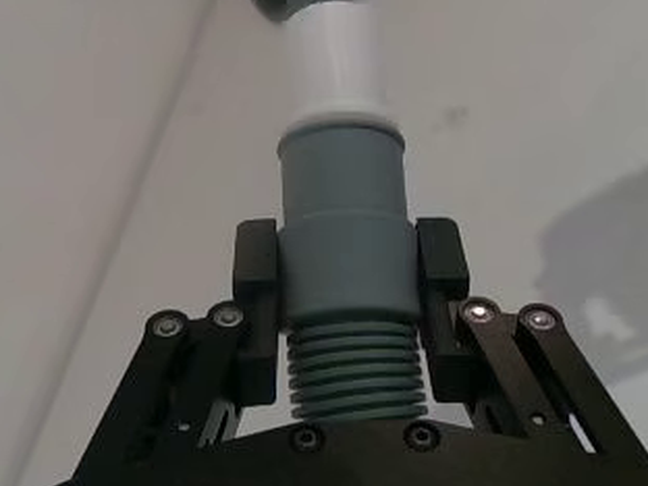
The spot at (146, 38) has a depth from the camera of 0.681 metres.
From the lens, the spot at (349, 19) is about 0.176 metres away.
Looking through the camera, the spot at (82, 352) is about 0.529 metres away.
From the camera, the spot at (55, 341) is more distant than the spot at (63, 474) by 0.079 metres.
